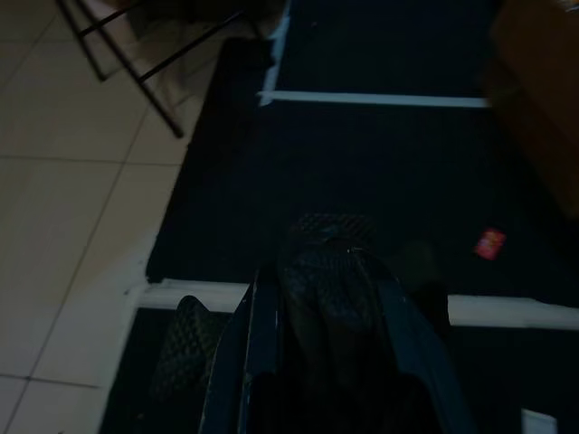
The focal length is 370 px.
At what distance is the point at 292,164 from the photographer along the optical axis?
36.09 inches

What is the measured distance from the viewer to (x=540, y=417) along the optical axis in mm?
651

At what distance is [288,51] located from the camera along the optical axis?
1153 millimetres

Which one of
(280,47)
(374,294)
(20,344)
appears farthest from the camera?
(280,47)

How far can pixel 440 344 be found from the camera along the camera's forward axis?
0.234ft

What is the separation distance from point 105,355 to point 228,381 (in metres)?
0.916

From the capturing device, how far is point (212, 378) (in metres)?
0.067

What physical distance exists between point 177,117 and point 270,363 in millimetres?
1093

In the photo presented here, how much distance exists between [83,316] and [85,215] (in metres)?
0.280

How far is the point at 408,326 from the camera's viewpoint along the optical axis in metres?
0.071

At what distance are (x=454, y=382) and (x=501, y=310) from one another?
0.760m

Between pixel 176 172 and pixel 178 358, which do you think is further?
pixel 176 172

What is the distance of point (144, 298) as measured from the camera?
77.9cm

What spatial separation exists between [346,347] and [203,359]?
4.4 centimetres

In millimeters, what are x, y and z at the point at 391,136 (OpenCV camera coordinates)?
(260, -198, 941)

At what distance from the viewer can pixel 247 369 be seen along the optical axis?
6.6 centimetres

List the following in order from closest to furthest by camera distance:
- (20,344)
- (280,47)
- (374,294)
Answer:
(374,294) < (20,344) < (280,47)

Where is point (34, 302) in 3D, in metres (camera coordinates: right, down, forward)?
(-0.628, 0.217, 0.902)

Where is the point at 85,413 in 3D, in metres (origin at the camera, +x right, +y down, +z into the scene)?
(-0.431, 0.421, 0.774)

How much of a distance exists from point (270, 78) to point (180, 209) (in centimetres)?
48.9

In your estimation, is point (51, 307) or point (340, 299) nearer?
point (340, 299)

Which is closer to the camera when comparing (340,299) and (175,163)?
(340,299)

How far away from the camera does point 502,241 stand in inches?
30.50
